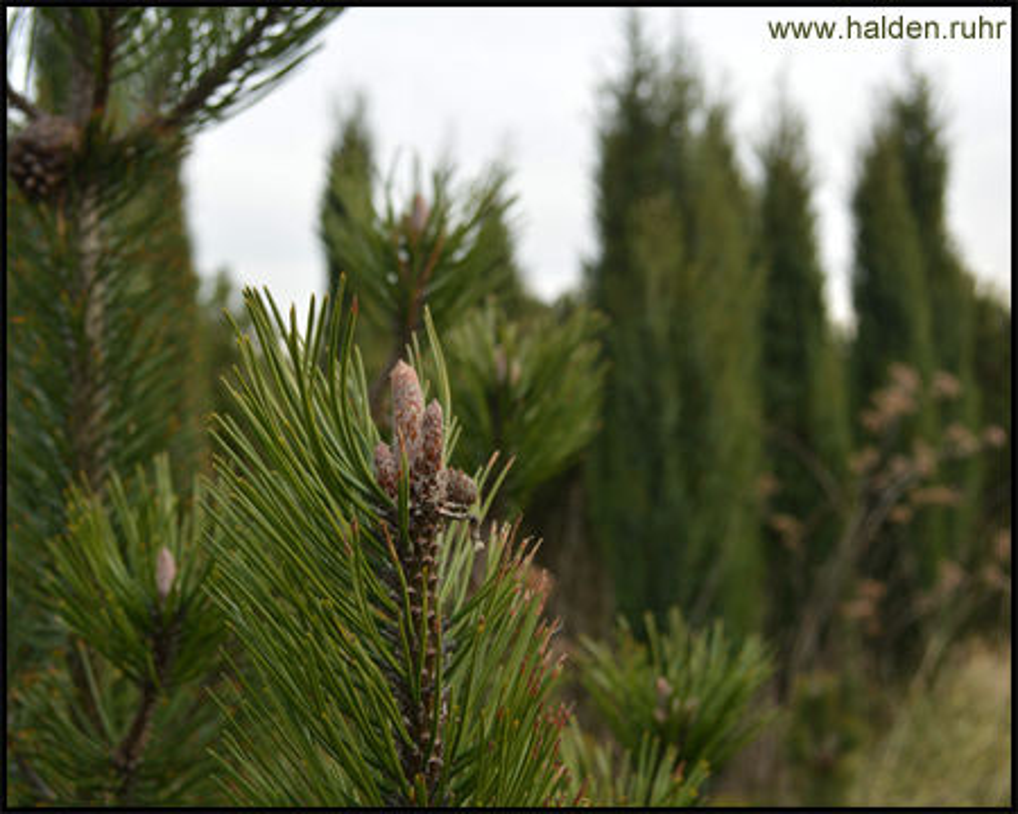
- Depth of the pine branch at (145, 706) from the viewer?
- 60.2 centimeters
